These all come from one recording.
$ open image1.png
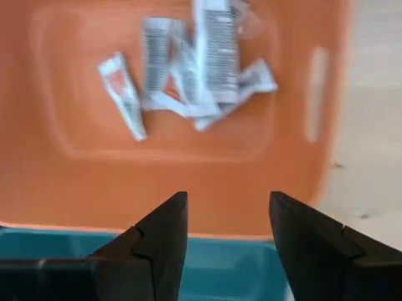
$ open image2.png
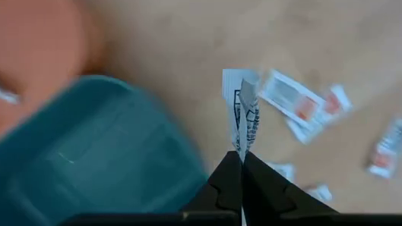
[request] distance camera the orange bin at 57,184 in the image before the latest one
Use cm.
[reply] 19.6 cm
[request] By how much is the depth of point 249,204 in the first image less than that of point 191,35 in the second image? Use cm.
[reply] 4.9 cm
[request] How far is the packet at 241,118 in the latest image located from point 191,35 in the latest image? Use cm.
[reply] 14.3 cm
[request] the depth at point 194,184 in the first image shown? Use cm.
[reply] 19.8 cm
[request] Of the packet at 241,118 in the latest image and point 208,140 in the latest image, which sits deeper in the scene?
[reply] point 208,140 in the latest image
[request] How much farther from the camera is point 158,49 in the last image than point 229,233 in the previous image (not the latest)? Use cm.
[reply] 7.4 cm
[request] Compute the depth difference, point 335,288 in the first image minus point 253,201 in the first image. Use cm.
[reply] -10.9 cm
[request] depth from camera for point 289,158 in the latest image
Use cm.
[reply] 24.4 cm
